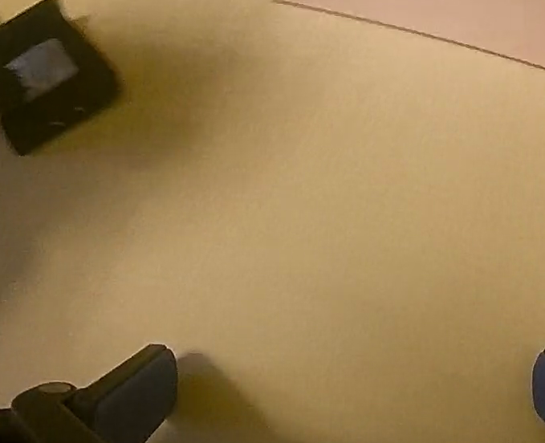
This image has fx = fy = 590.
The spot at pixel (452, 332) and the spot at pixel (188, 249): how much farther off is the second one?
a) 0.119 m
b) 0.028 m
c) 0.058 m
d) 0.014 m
b

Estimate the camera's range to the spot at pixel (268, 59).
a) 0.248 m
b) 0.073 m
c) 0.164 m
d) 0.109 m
a

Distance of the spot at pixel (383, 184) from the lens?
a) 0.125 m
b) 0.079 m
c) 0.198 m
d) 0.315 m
c

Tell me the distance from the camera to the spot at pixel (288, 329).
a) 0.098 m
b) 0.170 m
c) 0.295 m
b

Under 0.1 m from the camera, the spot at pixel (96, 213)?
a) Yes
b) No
b

